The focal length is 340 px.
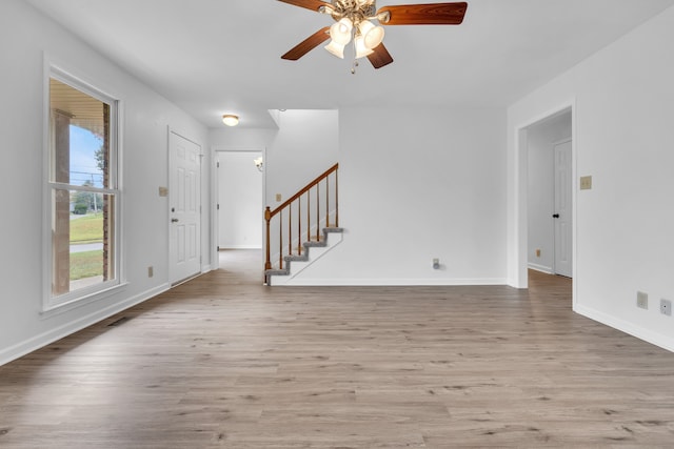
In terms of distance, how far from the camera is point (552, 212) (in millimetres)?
5727

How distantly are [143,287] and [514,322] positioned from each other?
3989 millimetres

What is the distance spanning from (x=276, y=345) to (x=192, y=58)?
2773 mm

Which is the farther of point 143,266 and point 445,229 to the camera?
point 445,229

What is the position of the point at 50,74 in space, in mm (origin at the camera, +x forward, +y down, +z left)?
(2633, -1179, 2246)

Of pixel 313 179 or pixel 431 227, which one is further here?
pixel 313 179

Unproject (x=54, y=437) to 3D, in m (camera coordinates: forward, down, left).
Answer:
(1.48, 0.94, 1.24)

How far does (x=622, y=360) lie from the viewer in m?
2.28

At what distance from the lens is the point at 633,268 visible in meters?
2.79

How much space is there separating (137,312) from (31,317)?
1042mm

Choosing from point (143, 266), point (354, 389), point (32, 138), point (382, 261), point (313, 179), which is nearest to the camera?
point (354, 389)

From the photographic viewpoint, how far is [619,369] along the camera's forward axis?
2.13 m

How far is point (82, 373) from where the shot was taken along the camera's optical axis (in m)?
2.10

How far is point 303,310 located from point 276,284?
4.42ft

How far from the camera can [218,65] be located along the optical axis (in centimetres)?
340

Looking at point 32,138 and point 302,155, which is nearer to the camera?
point 32,138

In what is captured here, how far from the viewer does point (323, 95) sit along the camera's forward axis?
4289 millimetres

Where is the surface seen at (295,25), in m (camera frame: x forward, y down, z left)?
(2.69, -1.59, 0.33)

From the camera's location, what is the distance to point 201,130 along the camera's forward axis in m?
5.62

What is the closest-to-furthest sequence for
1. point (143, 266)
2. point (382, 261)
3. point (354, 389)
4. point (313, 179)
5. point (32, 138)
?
point (354, 389) < point (32, 138) < point (143, 266) < point (382, 261) < point (313, 179)

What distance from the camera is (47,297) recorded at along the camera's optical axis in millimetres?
2561

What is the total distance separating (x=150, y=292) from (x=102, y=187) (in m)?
1.42

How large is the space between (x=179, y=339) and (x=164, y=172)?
2512 mm
